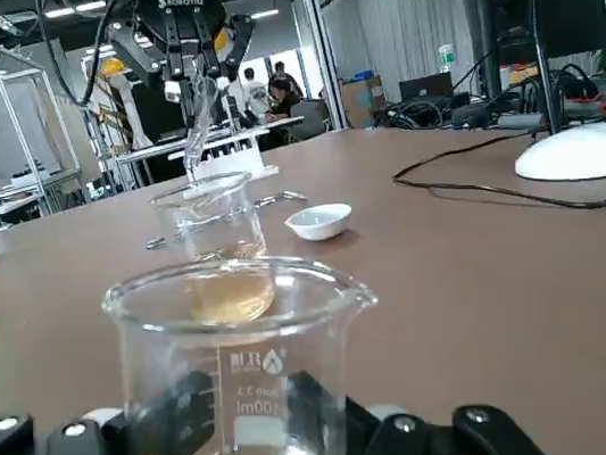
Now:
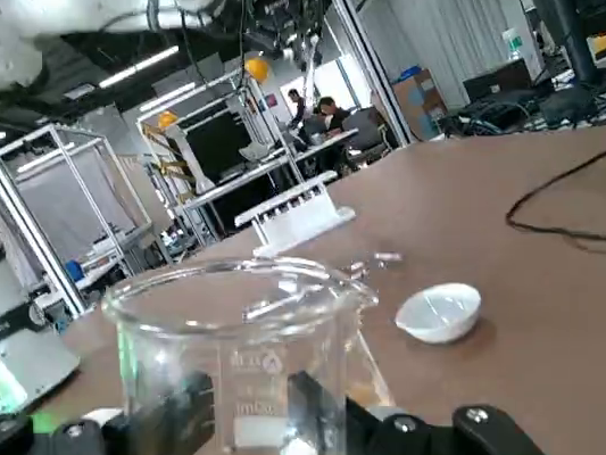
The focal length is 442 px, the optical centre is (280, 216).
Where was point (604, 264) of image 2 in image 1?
[445, 204]
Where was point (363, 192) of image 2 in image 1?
[290, 157]
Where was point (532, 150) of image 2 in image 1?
[434, 140]
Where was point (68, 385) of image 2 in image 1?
out of view
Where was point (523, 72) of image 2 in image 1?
[447, 82]
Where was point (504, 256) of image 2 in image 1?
[382, 198]
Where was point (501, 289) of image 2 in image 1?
[372, 215]
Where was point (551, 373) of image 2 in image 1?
[384, 255]
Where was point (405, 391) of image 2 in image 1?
hidden
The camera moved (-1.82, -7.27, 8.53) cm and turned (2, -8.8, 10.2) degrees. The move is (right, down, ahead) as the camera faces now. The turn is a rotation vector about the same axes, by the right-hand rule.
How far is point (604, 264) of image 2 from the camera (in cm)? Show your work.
In image 1: (445, 204)
Lens distortion: small
With the camera's turn undone = (445, 204) rotated by (-2, 8.8, -10.2) degrees = (523, 182)
Shift in y = 182 - 264 = -82 px
Pixels from centre = 182 - 216 = -34 px
Depth = (focal length × move down - pixels from centre × move ahead) / shift = (442 × (-7.27) - (-34) × 8.53) / (-82) = (-3213.34 - (-290.02)) / (-82) = -2923.32 / (-82) = 35.7 cm
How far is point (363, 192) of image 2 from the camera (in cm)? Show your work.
In image 1: (290, 157)
Lens distortion: small
With the camera's turn undone = (290, 157) rotated by (-2, 8.8, -10.2) degrees = (349, 165)
Shift in y = 165 - 192 = -27 px
Pixels from centre = 165 - 216 = -51 px
Depth = (focal length × move down - pixels from centre × move ahead) / shift = (442 × (-7.27) - (-51) × 8.53) / (-27) = (-3213.34 - (-435.03)) / (-27) = -2778.31 / (-27) = 102.9 cm
